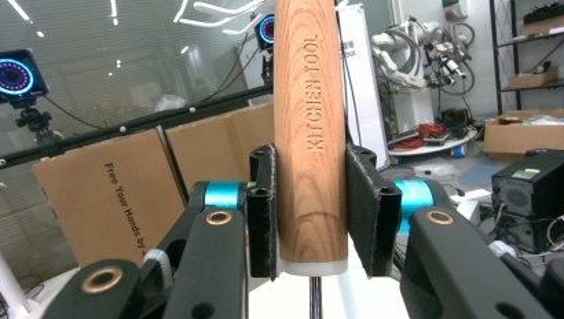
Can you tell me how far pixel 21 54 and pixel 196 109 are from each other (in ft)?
1.68

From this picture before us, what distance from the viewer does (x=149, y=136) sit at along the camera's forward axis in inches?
69.03

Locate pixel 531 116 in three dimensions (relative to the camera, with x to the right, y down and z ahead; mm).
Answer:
(1867, -325, 2238)

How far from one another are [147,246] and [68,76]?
4.634ft

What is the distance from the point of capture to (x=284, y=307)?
1.738 ft

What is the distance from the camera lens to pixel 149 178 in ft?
5.84

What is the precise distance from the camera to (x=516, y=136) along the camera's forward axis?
2101mm

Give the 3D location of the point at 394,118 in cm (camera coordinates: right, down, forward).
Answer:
(112.1, -40.7, 299.9)

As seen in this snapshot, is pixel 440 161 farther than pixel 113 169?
Yes

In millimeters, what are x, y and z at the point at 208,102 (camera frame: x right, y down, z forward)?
(-284, -221, 1152)

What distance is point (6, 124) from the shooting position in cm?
187.7

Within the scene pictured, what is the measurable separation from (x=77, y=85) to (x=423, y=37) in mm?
2860

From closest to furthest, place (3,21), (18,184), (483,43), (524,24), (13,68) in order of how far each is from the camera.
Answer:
(13,68), (3,21), (18,184), (524,24), (483,43)

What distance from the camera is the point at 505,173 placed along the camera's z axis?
4.465 feet

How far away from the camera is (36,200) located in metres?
2.21

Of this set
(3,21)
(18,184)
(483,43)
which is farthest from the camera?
(483,43)

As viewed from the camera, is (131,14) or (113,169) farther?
(131,14)

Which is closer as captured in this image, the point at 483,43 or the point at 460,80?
the point at 483,43

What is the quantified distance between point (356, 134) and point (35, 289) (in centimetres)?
269.1

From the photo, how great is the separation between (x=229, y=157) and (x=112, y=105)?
3.656ft

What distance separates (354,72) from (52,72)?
2.23 meters

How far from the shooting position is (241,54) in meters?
2.59

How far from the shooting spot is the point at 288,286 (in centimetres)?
58.4
